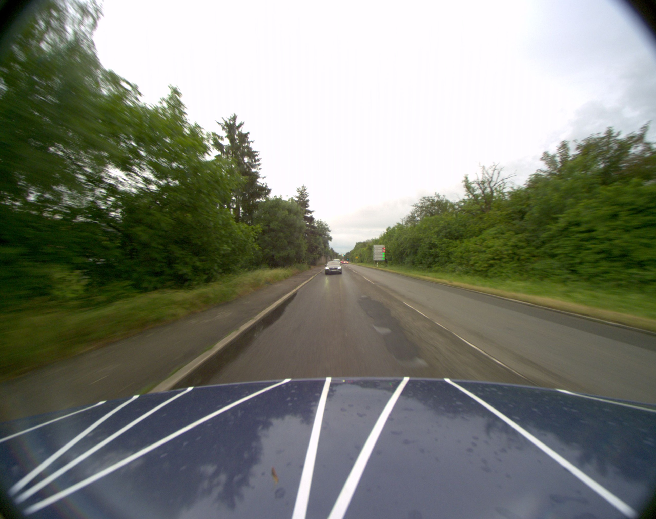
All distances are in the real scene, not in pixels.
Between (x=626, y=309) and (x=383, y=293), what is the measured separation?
293 inches

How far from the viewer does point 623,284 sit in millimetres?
8866

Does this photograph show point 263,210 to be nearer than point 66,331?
No

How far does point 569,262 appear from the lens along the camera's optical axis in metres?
11.4

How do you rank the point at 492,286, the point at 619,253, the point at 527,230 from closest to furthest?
the point at 619,253 < the point at 492,286 < the point at 527,230

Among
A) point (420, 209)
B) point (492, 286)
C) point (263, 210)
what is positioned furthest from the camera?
point (420, 209)

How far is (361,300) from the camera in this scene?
8944 mm

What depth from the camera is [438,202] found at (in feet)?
108

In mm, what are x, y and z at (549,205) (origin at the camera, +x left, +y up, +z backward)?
(-13027, 3322, -13639)

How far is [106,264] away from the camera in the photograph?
7623 mm

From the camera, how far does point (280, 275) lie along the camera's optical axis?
1606cm

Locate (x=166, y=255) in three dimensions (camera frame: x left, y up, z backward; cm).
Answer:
(664, 26, -941)

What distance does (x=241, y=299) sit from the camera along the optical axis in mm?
9717

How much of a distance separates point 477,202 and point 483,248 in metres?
7.74

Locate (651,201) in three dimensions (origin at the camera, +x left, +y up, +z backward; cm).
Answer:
(-1364, 256, -976)

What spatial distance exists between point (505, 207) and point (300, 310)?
22607 mm

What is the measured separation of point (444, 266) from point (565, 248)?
9.91 meters

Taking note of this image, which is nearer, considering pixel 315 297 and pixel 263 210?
pixel 315 297

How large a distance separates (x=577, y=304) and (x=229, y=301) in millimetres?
12680

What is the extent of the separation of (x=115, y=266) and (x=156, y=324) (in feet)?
15.6

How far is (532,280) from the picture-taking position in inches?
484

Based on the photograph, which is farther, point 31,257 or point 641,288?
point 641,288

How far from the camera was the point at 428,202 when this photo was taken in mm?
32900
